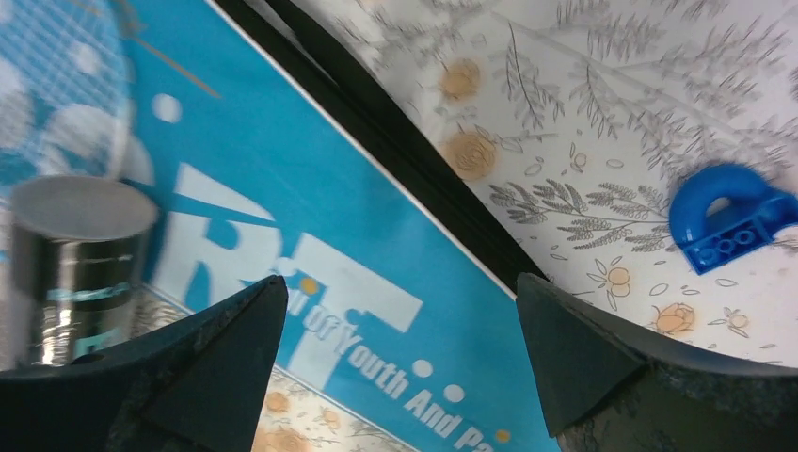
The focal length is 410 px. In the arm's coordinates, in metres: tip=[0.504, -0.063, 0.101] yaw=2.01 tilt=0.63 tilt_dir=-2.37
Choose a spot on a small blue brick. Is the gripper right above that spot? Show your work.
Small blue brick: pixel (729, 226)
Spot straight below the gripper: (434, 226)
Gap right in the image ~ 0.136 m
Gap up in the image ~ 0.009 m
Image right, in the arm's axes = (cos(yaw), sin(yaw)) = (cos(2.01), sin(2.01)) = (-0.425, 0.905)
Image up, in the arm's axes = (-sin(yaw), cos(yaw)) = (-0.905, -0.425)
Move = gap right * image right + gap up * image up = 0.136 * (-0.425, 0.905) + 0.009 * (-0.905, -0.425) = (-0.066, 0.119) m
Goal = tip + move = (0.504, -0.063) + (-0.066, 0.119) = (0.438, 0.056) m
Length of the move = sqrt((-0.066)**2 + 0.119**2) = 0.136 m
Lined up (within 0.02 m)? 0.136 >= 0.02, so no
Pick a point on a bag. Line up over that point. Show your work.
Bag: pixel (311, 245)
Spot straight below the gripper: (434, 226)
Gap right in the image ~ -0.076 m
Gap up in the image ~ -0.018 m
Image right, in the arm's axes = (cos(yaw), sin(yaw)) = (cos(2.01), sin(2.01)) = (-0.425, 0.905)
Image up, in the arm's axes = (-sin(yaw), cos(yaw)) = (-0.905, -0.425)
Move = gap right * image right + gap up * image up = -0.076 * (-0.425, 0.905) + (-0.018) * (-0.905, -0.425) = (0.049, -0.061) m
Goal = tip + move = (0.504, -0.063) + (0.049, -0.061) = (0.553, -0.124) m
Length of the move = sqrt(0.049**2 + (-0.061)**2) = 0.078 m
Lined up to begin with (within 0.02 m)? 0.078 >= 0.02, so no
